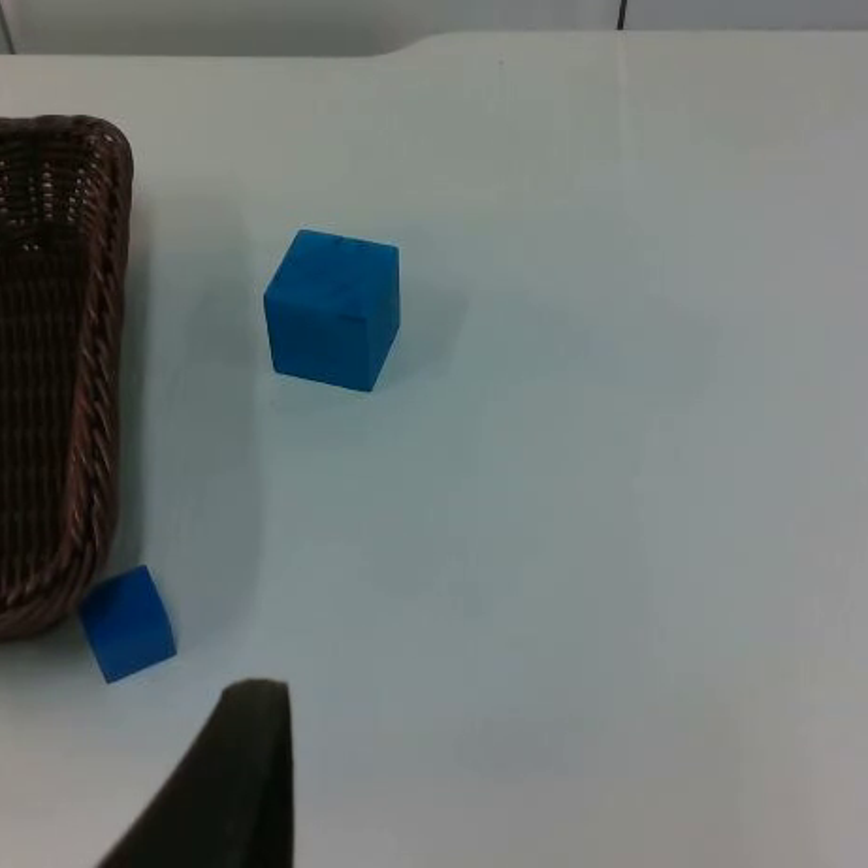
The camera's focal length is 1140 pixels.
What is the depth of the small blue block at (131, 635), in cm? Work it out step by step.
Physical size: about 3.7 cm
Endpoints: (107, 579), (145, 667)
Size in pixels = sqrt((145 - 107)^2 + (667 - 579)^2) = 96 px
Depth = focal length * physical size / size in pixels = 1140 * 3.7 / 96 = 43.9 cm
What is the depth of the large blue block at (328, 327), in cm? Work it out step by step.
Physical size: about 6.7 cm
Endpoints: (318, 382), (345, 237)
Size in pixels = sqrt((345 - 318)^2 + (382 - 237)^2) = 147 px
Depth = focal length * physical size / size in pixels = 1140 * 6.7 / 147 = 52.0 cm
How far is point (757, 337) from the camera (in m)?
0.54
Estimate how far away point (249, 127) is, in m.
0.68
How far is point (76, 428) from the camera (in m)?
0.44
